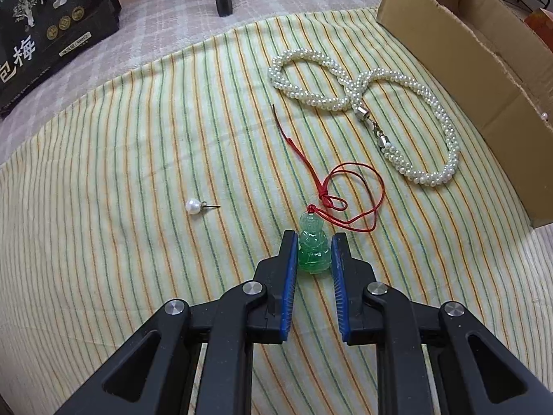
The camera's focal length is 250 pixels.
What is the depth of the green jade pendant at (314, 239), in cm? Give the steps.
Real size ≈ 3.0 cm
Opposite edges: (314, 214), (314, 273)
Size in the image = 273 − 214 = 59 px
Distance from the camera = focal length × real size ÷ size in the image = 250 × 3.0 ÷ 59 = 12.7 cm
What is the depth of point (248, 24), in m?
0.183
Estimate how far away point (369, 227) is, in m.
0.135
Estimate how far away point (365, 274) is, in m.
0.088
